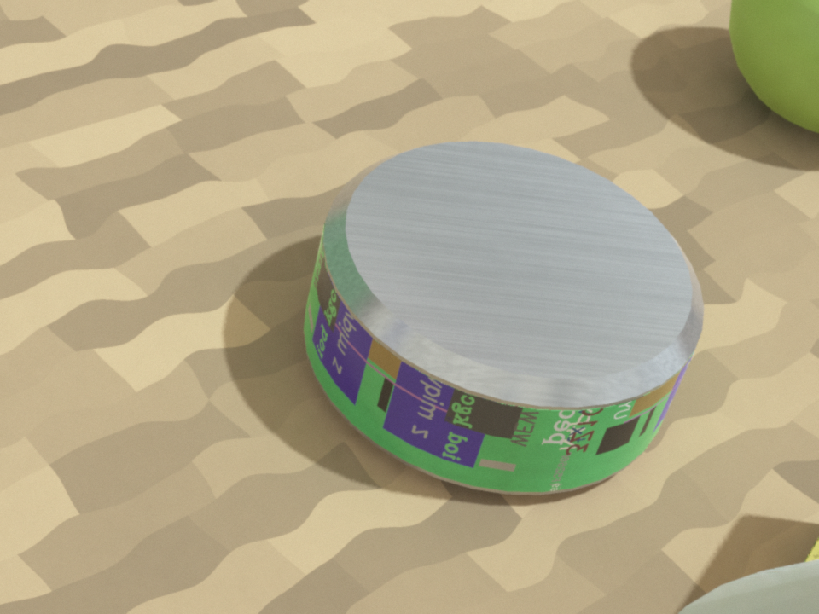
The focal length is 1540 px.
<question>please estimate depth for the point at column 666, row 373
Give it in cm. A rough figure will do.</question>
<answer>32 centimetres</answer>
<question>Find the distance between the can @ column 500, row 316 and the point at column 357, row 424. Give it in cm. A rough figure will do.</question>
<answer>4 centimetres</answer>
<question>Find which of the point at column 815, row 45 and the can @ column 500, row 316 lies farther from the camera.</question>
<answer>the point at column 815, row 45</answer>
<question>Which of the point at column 461, row 135 or the point at column 316, row 429 is the shorter distance from the camera?</question>
<answer>the point at column 316, row 429</answer>
<question>Which is at less depth: the point at column 709, row 353 or the point at column 471, row 407?</question>
<answer>the point at column 471, row 407</answer>
<question>I'd like the distance from the camera to the point at column 357, row 424. Give it in cm. A rough figure will do.</question>
<answer>32 centimetres</answer>
<question>What's the 3D distance the point at column 471, row 407 to the point at column 709, row 353 in cm? A rough figure will do.</question>
<answer>9 centimetres</answer>
